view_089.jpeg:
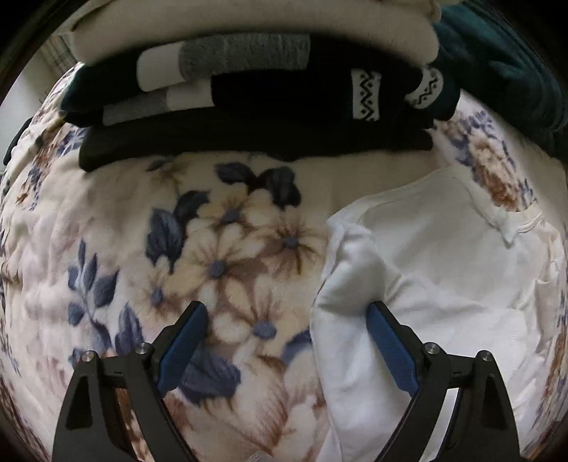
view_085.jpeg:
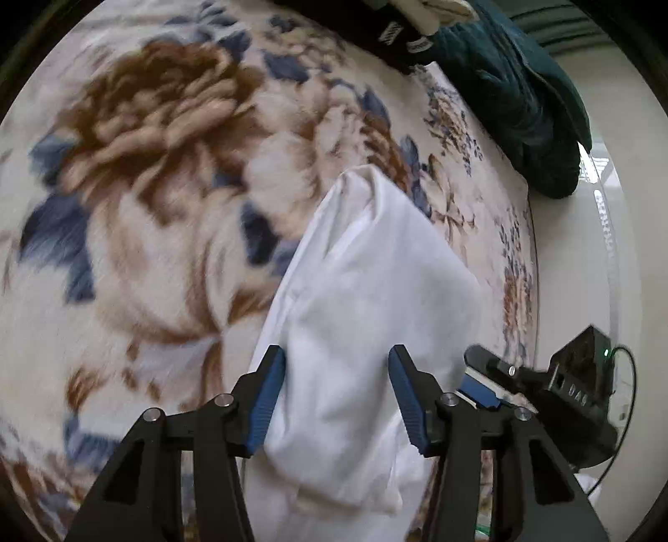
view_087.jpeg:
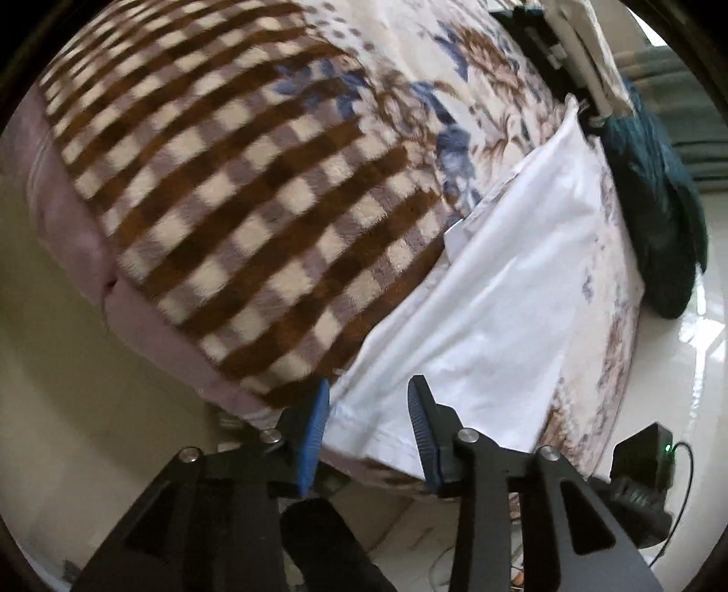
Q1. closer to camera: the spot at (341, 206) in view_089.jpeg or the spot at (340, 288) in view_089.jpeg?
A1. The spot at (340, 288) in view_089.jpeg is nearer.

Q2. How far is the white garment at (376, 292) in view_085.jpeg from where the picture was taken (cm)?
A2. I'd say 14.4 cm.

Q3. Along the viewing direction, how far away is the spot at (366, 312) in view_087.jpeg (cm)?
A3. About 18.0 cm.

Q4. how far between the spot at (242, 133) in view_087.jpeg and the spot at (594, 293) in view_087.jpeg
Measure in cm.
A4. I get 49.6 cm.

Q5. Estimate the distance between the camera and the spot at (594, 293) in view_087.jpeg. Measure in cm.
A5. It's roughly 33.9 cm from the lens.

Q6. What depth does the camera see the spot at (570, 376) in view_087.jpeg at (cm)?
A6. I'd estimate 30.8 cm.

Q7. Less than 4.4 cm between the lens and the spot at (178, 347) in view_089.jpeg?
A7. Nope

